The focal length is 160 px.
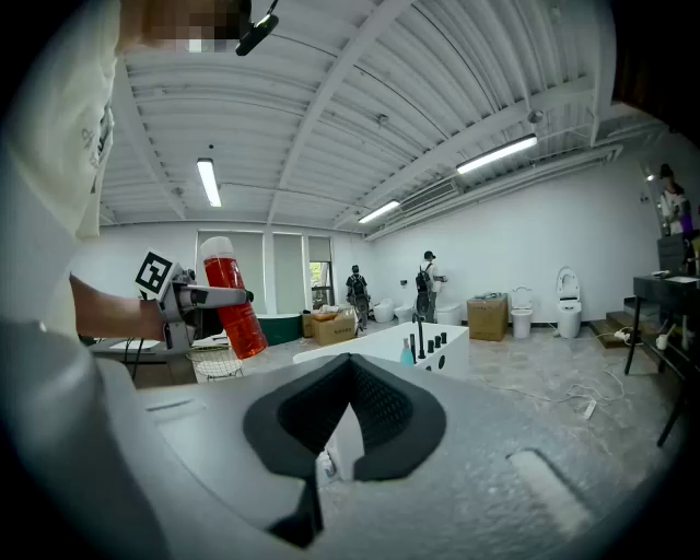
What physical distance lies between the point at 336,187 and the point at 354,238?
2.223 m

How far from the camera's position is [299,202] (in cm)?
312.9

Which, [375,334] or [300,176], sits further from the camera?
[300,176]

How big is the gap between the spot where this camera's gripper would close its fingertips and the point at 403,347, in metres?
1.319

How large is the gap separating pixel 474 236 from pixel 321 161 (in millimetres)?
3080

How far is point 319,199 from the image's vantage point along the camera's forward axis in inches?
121.85

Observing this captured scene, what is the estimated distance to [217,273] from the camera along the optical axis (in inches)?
8.89

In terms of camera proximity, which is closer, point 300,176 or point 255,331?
point 255,331

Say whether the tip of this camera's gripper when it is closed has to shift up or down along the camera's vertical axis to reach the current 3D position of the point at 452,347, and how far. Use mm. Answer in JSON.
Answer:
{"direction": "down", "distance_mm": 494}

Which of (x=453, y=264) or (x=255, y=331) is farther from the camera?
(x=453, y=264)

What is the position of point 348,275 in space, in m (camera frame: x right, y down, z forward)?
(-0.063, -0.079, 4.641)

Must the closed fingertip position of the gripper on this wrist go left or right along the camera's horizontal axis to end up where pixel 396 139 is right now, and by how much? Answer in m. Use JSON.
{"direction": "right", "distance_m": 0.587}

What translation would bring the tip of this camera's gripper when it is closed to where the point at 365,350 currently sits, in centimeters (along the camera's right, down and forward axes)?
(12.9, 52.7, 114.8)

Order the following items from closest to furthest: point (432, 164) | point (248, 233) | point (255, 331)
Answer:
point (255, 331) → point (432, 164) → point (248, 233)

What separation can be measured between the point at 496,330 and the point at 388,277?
3.113m

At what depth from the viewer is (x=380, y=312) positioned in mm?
4223

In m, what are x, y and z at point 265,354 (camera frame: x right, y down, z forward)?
(-1.449, 1.310, 2.487)

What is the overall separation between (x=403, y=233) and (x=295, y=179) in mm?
2998

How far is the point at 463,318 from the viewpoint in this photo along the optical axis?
2.987 metres

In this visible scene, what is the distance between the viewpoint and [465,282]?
9.849ft

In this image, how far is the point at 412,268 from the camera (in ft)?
13.401

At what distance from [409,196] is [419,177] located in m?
0.399

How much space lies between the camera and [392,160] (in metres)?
2.097

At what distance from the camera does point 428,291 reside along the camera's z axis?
9.913 ft

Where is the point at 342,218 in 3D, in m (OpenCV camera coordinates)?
(-0.184, -1.426, 3.819)

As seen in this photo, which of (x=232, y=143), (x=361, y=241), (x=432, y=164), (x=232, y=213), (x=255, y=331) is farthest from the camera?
(x=361, y=241)

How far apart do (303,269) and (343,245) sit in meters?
1.352
